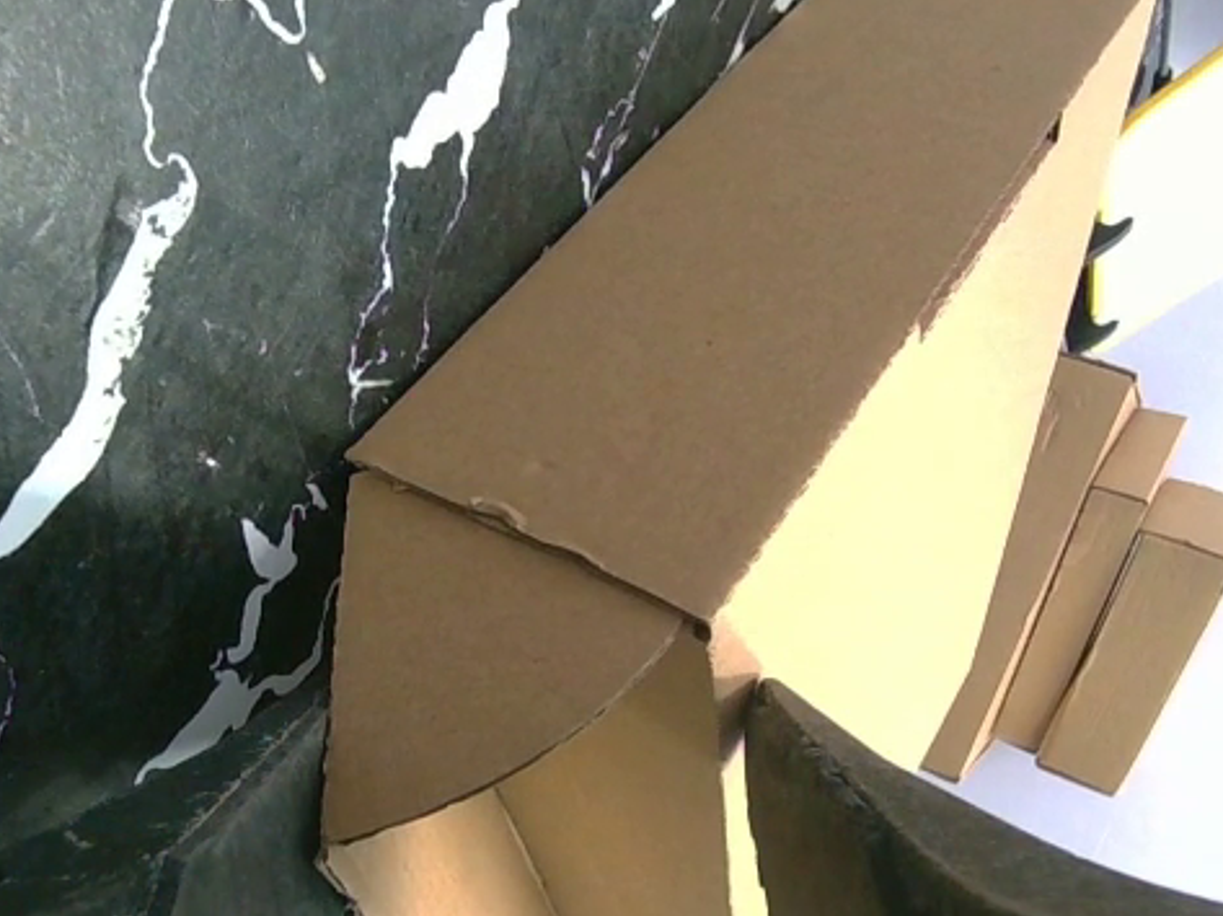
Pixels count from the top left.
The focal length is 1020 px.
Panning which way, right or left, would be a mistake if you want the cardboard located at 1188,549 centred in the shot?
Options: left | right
left
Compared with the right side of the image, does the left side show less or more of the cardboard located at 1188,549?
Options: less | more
less
